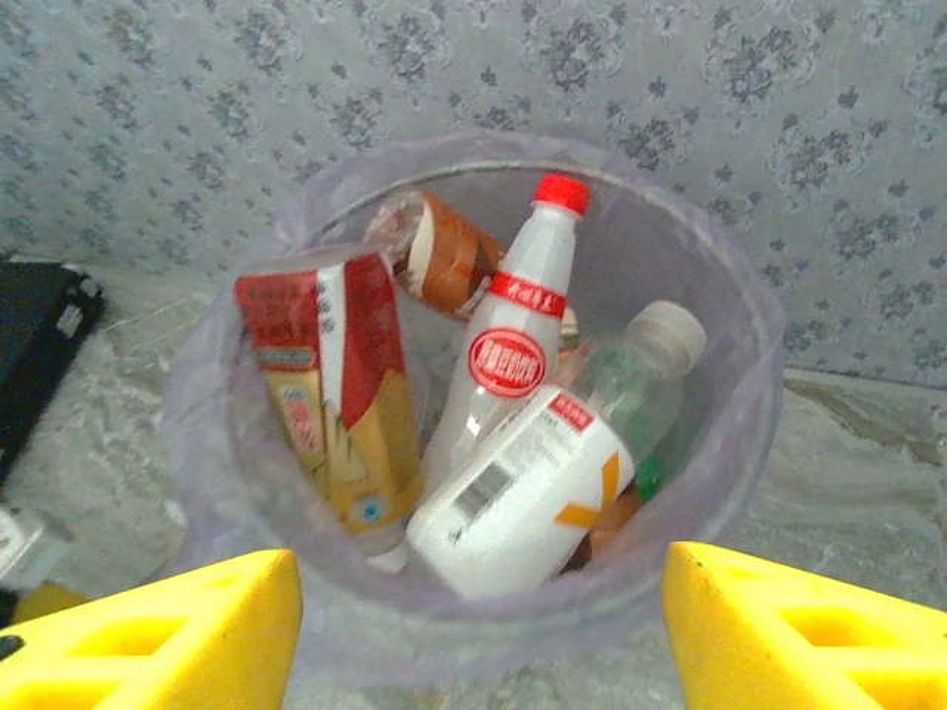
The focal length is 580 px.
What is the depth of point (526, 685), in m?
0.437
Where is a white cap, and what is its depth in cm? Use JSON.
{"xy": [666, 321], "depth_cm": 30.4}
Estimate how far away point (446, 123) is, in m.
0.448
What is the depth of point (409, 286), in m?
0.328
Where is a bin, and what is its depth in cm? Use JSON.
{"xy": [376, 627], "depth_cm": 21.0}
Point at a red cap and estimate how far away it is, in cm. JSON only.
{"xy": [557, 188], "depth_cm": 32.0}
